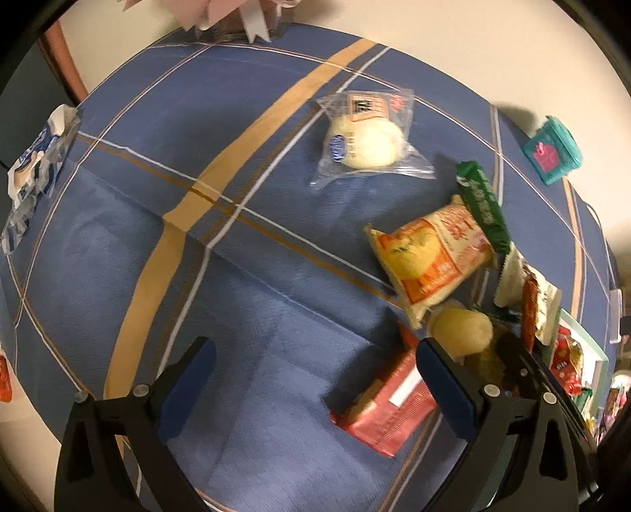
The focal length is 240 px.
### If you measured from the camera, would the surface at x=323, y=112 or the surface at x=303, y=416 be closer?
It's the surface at x=303, y=416.

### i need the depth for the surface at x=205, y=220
6.1 in, roughly.

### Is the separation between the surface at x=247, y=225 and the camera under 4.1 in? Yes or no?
No

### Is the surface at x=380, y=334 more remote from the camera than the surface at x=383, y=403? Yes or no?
Yes

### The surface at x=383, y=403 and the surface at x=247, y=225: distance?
Straight line: 5.6 in.

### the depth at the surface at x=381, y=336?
Maybe 5.9 in.

